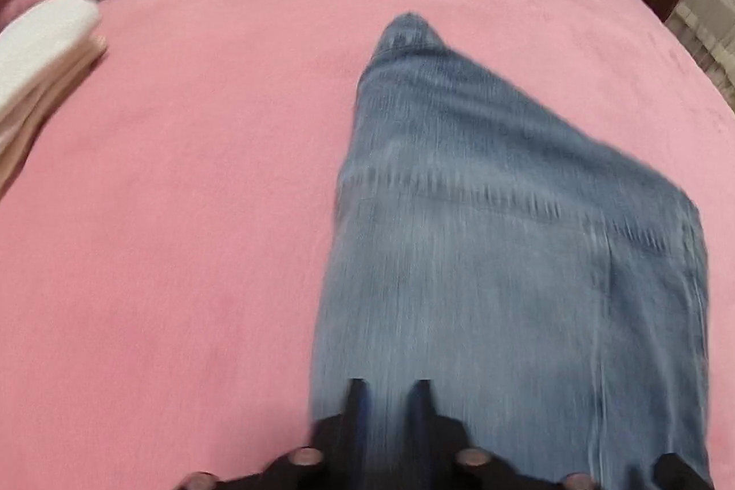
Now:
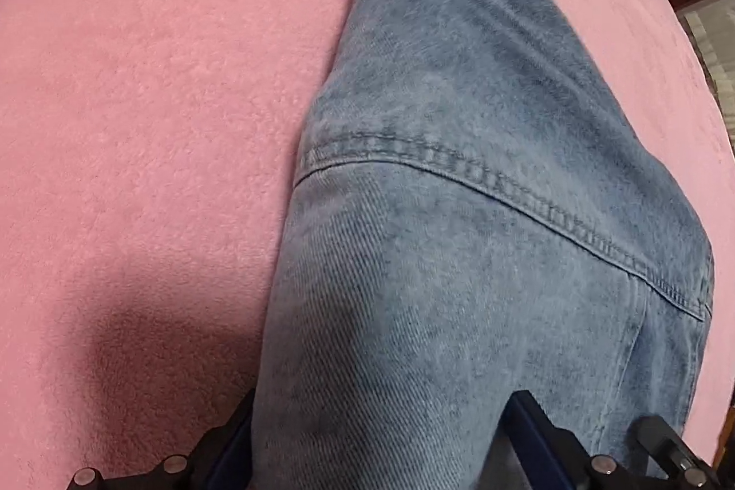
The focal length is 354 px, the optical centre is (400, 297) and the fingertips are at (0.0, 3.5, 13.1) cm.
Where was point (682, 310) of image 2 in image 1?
[664, 254]
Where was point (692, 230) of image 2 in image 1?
[658, 187]
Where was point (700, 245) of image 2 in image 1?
[672, 197]
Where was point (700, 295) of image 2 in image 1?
[685, 239]
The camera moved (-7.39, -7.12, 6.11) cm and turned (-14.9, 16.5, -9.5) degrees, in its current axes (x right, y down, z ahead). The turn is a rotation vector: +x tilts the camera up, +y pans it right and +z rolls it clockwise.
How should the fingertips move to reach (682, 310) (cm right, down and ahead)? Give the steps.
In image 1: (664, 254)
Lens distortion: too large to triangulate
Estimated depth ≈ 18.6 cm
Right of the camera ≈ 19.4 cm
Down from the camera ≈ 0.9 cm
Offset = (right, down, depth) - fingertips = (19.4, 0.9, 18.6) - (0.0, 3.5, 13.1) = (19.4, -2.6, 5.5) cm
Between the fingers? no
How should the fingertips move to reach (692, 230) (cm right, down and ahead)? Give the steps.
In image 1: (658, 187)
Lens distortion: too large to triangulate
Estimated depth ≈ 19.1 cm
Right of the camera ≈ 21.6 cm
Down from the camera ≈ -5.0 cm
Offset = (right, down, depth) - fingertips = (21.6, -5.0, 19.1) - (0.0, 3.5, 13.1) = (21.6, -8.5, 6.0) cm
Between the fingers? no
